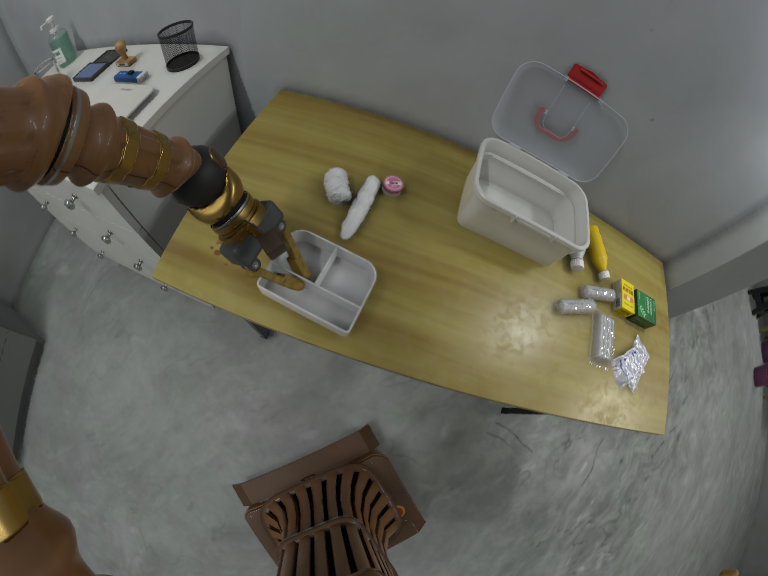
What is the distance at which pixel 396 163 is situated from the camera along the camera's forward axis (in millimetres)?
604

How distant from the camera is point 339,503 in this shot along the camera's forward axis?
70.1cm

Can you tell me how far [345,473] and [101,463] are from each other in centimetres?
111.2

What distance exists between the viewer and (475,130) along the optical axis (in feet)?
2.006

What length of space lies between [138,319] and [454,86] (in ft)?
4.627

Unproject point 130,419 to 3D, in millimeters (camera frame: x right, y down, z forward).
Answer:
(-1041, 540, 917)

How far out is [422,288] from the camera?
0.522 m

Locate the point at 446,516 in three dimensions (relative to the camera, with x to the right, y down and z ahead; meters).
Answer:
(0.257, 0.938, 1.039)

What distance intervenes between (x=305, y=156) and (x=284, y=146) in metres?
0.053

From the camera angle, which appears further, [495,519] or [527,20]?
[495,519]

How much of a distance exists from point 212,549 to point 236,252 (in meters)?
1.287

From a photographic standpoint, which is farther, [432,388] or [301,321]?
[432,388]

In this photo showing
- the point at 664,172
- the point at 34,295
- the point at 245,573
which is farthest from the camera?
the point at 34,295

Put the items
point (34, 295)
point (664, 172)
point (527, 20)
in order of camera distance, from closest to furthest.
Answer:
point (527, 20), point (664, 172), point (34, 295)

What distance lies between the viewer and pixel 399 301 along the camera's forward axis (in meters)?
0.507

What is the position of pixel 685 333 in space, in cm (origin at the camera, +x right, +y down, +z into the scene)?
(241.9, 36.5, 168.1)

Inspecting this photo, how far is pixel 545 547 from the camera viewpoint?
3.374 feet

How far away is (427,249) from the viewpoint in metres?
0.549

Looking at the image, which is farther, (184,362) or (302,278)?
(184,362)

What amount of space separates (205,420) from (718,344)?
4.047m

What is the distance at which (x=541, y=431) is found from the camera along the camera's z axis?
1232 mm

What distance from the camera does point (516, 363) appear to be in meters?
0.510

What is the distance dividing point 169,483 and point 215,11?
5.016 ft
